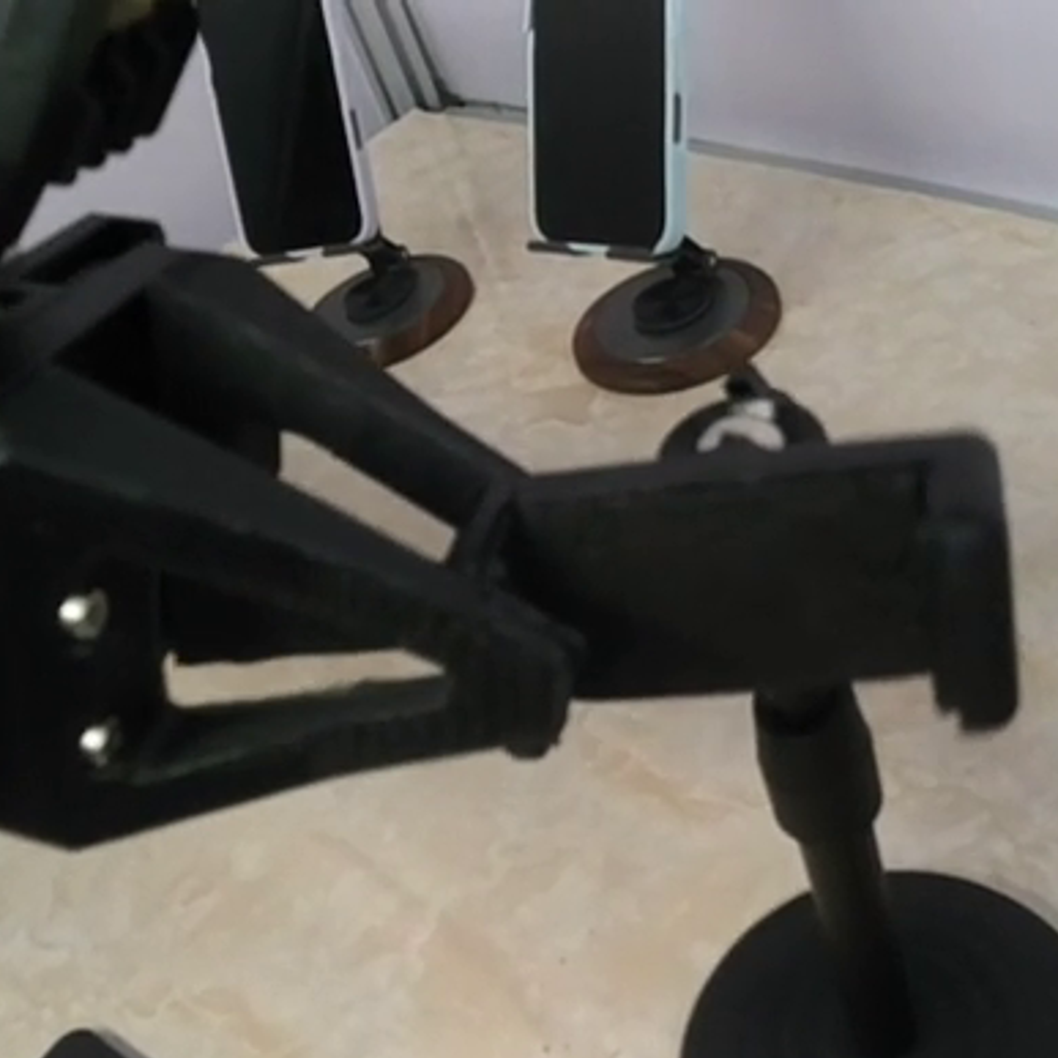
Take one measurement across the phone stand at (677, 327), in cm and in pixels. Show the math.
True size ≈ 9.3 cm
Opposite edges: (591, 382), (765, 273)
Size in the image = √((765 − 591)² + (382 − 273)²) = 205 px
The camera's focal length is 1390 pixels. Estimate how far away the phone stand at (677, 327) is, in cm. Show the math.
Distance = focal length × true size ÷ size in the image = 1390 × 9.3 ÷ 205 = 63.1 cm
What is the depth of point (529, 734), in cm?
18.7
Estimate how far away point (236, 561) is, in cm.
16.8
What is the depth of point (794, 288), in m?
0.605
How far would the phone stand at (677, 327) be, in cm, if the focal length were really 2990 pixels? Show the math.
Distance = focal length × true size ÷ size in the image = 2990 × 9.3 ÷ 205 = 135.6 cm
